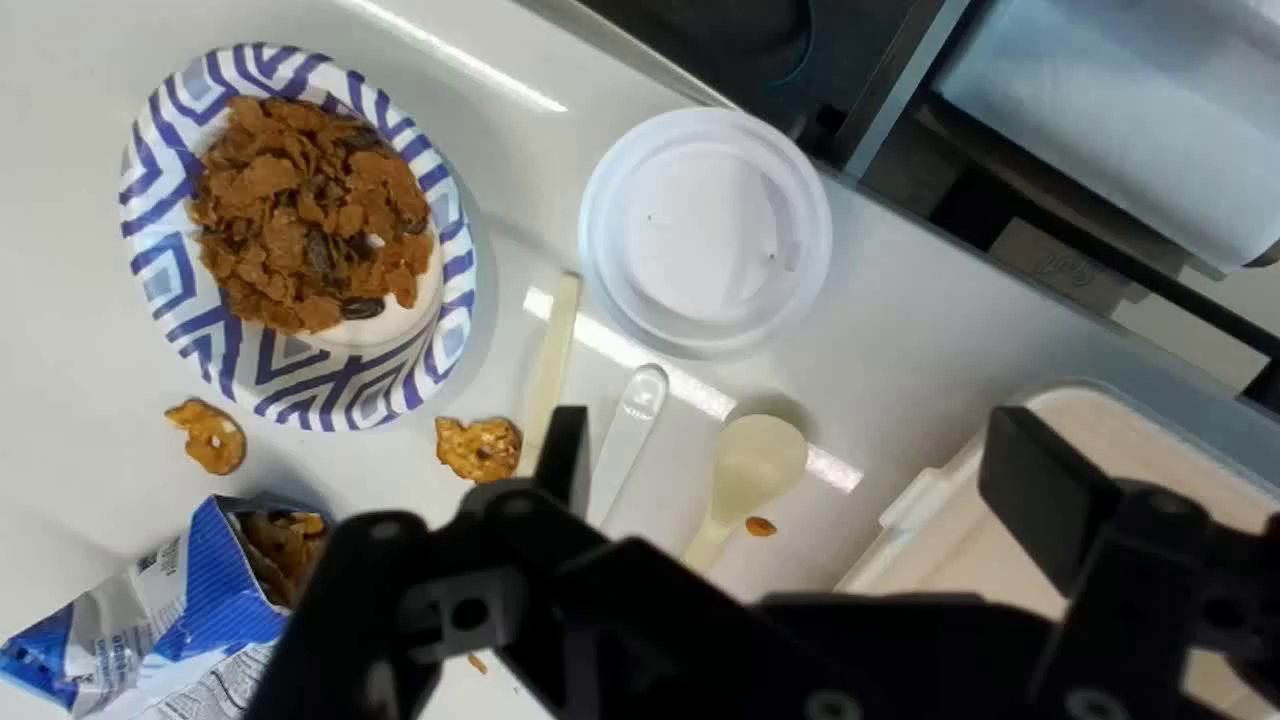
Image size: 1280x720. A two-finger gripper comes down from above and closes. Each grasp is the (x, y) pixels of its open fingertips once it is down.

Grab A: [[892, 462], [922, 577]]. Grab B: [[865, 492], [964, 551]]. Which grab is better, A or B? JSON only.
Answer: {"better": "B", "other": "slips"}

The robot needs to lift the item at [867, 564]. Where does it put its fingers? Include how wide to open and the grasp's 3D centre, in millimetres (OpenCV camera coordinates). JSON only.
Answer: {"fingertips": [[864, 485], [966, 540]], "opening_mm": 46, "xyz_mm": [108, 60, 295]}

